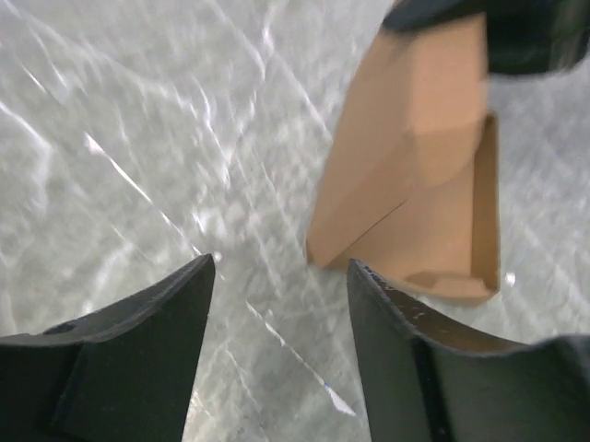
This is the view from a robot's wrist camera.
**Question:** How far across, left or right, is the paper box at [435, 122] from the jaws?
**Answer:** I'd say 2.6 inches right.

